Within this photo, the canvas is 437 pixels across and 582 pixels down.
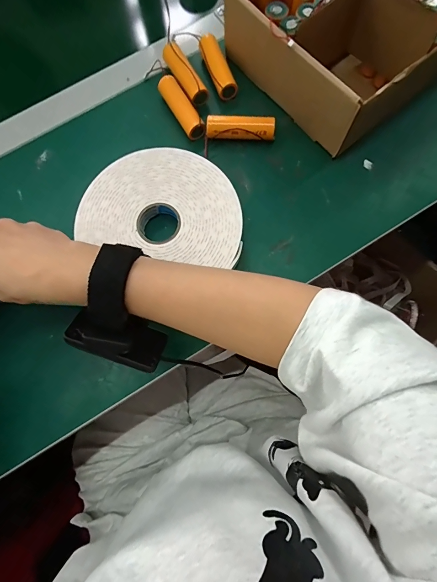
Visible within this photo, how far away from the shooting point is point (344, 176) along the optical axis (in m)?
0.344

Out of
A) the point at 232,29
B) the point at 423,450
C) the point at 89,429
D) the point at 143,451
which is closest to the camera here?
the point at 423,450

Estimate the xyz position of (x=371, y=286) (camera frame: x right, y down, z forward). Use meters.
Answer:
(0.409, -0.012, 0.845)

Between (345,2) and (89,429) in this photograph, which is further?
(89,429)

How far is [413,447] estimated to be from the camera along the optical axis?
134mm

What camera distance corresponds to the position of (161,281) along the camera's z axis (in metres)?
0.210

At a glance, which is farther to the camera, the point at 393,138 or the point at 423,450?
the point at 393,138

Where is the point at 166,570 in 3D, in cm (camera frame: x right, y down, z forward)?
(-3.0, 16.2, 18.1)

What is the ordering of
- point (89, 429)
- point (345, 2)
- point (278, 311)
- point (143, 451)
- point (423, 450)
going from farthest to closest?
1. point (89, 429)
2. point (143, 451)
3. point (345, 2)
4. point (278, 311)
5. point (423, 450)

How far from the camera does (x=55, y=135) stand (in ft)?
1.200

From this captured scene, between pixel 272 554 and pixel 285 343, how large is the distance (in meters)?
0.109

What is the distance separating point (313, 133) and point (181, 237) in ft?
0.602

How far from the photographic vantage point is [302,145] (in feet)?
1.154

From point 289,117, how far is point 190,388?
0.389 metres

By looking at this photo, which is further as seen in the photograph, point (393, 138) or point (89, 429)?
point (89, 429)

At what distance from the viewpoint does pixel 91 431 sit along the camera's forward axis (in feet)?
1.503

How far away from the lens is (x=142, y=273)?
0.211 metres

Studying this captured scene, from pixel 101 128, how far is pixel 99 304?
25.5cm

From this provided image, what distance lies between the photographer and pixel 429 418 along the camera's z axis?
0.140 meters

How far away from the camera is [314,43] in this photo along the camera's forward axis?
32.0cm

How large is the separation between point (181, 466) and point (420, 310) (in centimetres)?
71.4

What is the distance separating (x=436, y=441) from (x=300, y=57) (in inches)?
12.50

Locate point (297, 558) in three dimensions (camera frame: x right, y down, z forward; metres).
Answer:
(0.040, 0.133, 0.155)
